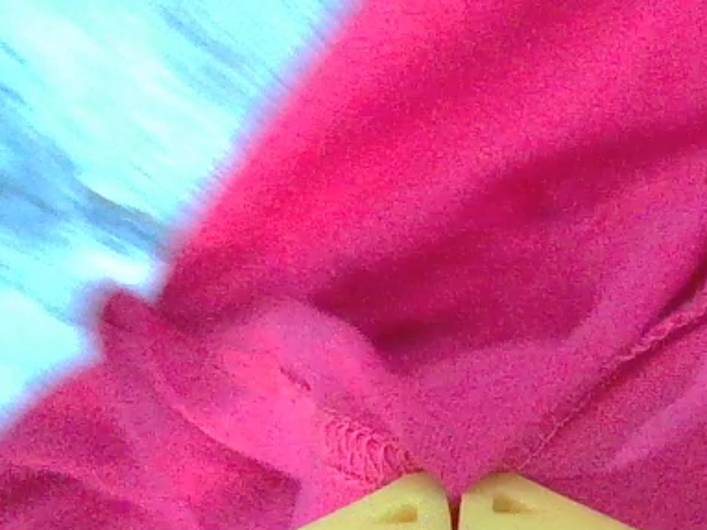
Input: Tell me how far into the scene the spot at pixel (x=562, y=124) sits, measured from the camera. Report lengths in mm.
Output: 171 mm
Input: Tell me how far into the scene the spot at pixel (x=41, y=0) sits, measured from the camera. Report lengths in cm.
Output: 26.8 cm
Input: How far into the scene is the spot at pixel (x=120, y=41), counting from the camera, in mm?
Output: 251 mm
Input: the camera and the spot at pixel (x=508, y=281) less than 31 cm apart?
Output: yes
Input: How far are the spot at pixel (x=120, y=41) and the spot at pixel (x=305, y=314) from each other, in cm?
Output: 12.4 cm
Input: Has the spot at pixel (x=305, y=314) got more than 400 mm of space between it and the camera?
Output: no
